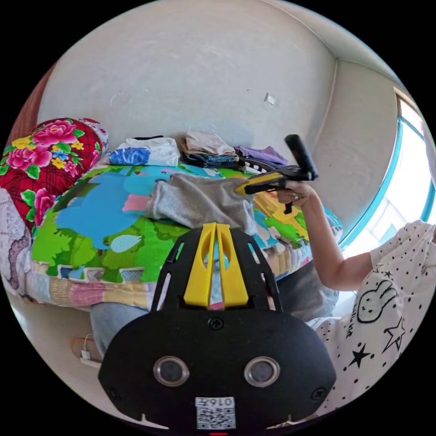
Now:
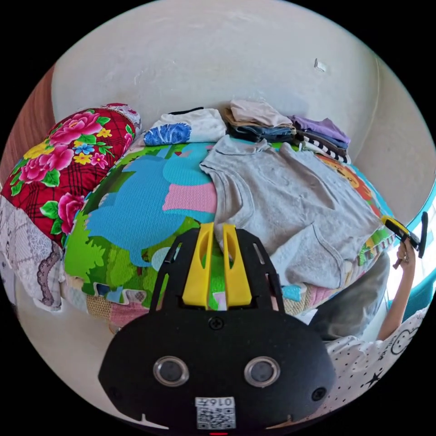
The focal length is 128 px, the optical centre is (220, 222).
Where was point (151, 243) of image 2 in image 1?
[111, 232]
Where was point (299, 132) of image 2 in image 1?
[242, 159]
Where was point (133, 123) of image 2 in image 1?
[102, 142]
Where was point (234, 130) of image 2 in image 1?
[186, 157]
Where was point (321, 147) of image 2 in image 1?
[260, 170]
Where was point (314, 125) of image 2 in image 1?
[255, 152]
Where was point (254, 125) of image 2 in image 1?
[202, 153]
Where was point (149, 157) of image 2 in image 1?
[112, 173]
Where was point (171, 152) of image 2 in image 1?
[132, 171]
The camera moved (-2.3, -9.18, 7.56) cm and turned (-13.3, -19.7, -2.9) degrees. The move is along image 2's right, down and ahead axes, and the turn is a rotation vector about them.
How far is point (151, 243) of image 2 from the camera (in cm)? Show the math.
Same point in image 1: (111, 232)
Lens distortion: too large to triangulate
Depth by eye ≈ 23.1 cm
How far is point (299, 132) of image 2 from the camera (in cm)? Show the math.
Same point in image 1: (242, 159)
Lens distortion: too large to triangulate
Depth by eye ≈ 55.8 cm
